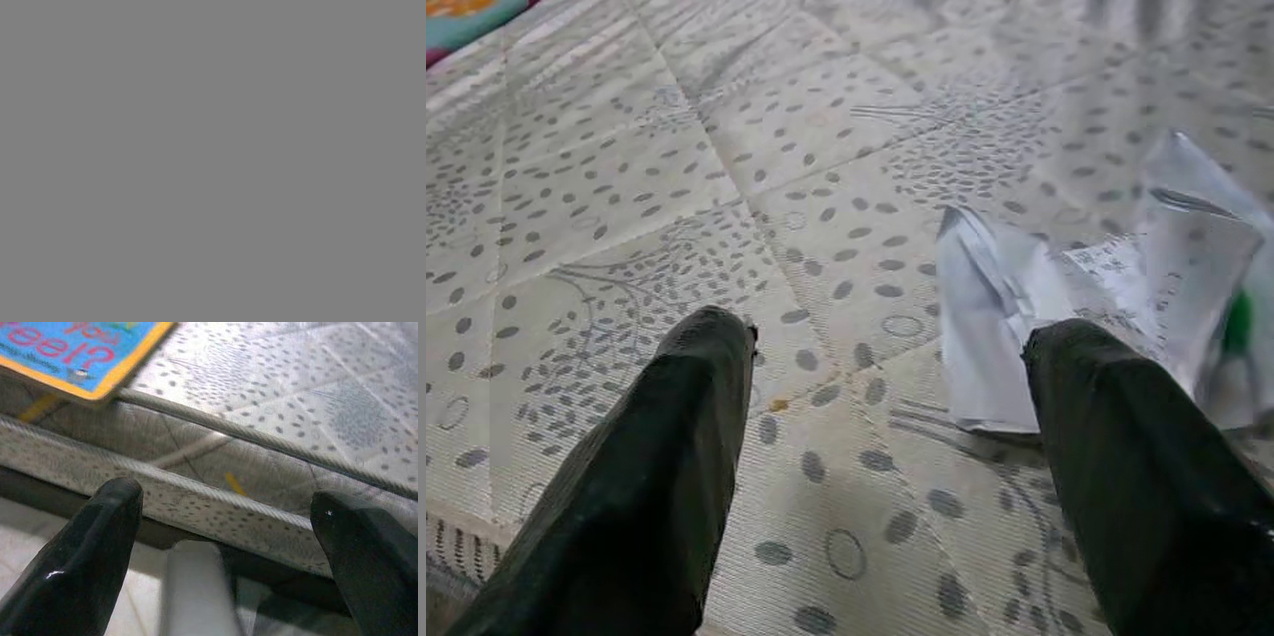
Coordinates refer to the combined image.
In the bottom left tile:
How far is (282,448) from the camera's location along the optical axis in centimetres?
24.7

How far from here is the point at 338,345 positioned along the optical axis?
35.2cm

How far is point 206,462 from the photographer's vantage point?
259 mm

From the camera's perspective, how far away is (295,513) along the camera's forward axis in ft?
0.902

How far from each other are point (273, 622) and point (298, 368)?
1.615 ft

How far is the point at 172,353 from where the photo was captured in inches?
11.45

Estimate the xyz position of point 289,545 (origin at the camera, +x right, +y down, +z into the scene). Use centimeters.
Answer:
(9.7, 8.3, 33.7)

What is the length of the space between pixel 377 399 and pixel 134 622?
1.798ft

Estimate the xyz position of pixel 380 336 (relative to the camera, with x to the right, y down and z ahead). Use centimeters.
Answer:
(24.4, -21.1, 38.3)

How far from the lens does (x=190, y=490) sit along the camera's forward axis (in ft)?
0.933

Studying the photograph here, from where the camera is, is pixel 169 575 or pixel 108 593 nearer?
pixel 108 593

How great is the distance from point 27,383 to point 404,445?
37.8 cm

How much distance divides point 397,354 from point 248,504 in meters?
0.309

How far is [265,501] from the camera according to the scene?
27.4 cm

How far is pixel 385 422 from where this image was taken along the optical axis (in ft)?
0.948

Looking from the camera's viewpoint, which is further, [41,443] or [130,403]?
[41,443]

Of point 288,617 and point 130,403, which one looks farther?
point 288,617

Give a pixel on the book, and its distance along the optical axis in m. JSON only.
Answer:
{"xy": [79, 348], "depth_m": 0.248}
